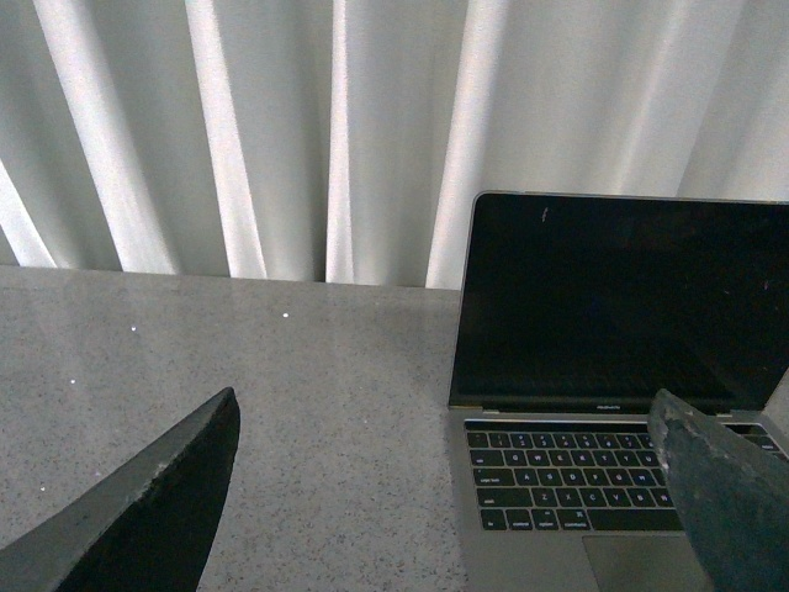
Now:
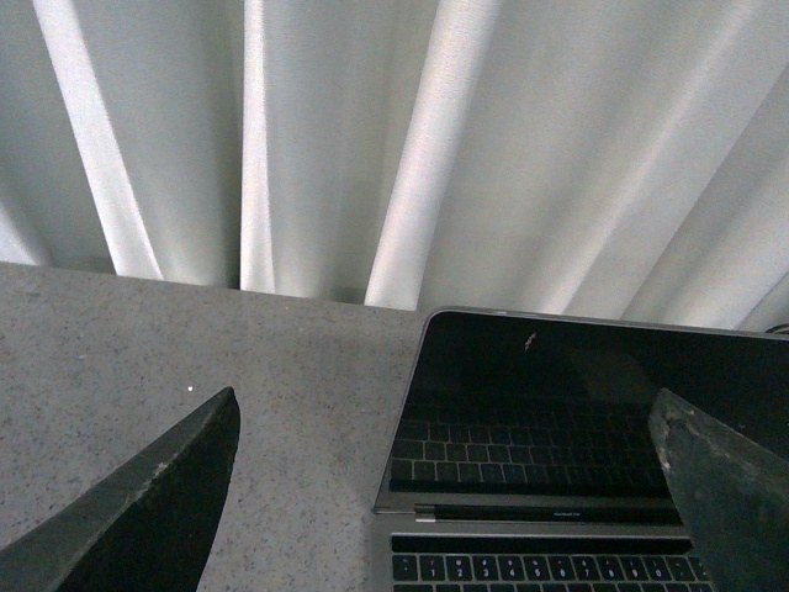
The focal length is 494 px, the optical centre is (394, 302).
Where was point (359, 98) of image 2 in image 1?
[410, 118]
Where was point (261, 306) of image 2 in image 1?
[344, 291]
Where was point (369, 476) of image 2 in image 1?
[442, 391]
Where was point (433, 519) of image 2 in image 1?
[497, 412]
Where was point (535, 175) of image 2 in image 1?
[552, 165]
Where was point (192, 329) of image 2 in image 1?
[294, 307]
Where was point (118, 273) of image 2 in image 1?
[233, 276]
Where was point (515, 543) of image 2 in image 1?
[567, 426]
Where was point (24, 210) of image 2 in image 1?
[168, 231]
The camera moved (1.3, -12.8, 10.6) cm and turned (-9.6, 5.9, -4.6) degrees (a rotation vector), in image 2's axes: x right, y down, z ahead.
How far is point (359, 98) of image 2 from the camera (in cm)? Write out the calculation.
Match in image 1: (410, 118)
Lens distortion: small
Corrected for the turn = (410, 118) rotated by (9.6, -5.9, 4.6) degrees = (378, 16)
Disparity in y = 16 - 98 = -82 px
Pixels from centre = 16 - 302 = -286 px
Depth = (focal length · move down - pixels from centre · move ahead) / disparity = (494 · (-12.8) - (-286) · 10.6) / (-82) = (-6323.2 - (-3031.6)) / (-82) = -3291.6 / (-82) = 40.1 cm
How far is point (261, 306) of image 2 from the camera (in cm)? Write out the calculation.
Match in image 1: (344, 291)
Lens distortion: small
Corrected for the turn = (344, 291) rotated by (9.6, -5.9, 4.6) degrees = (295, 200)
Disparity in y = 200 - 306 = -106 px
Pixels from centre = 200 - 302 = -102 px
Depth = (focal length · move down - pixels from centre · move ahead) / disparity = (494 · (-12.8) - (-102) · 10.6) / (-106) = (-6323.2 - (-1081.2)) / (-106) = -5242 / (-106) = 49.5 cm
